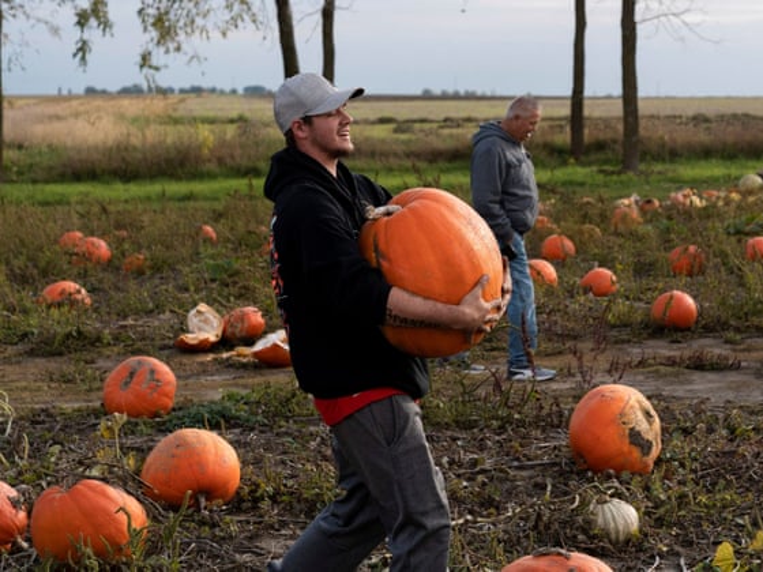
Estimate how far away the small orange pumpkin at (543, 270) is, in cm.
1160.2
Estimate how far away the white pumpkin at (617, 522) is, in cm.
488.3
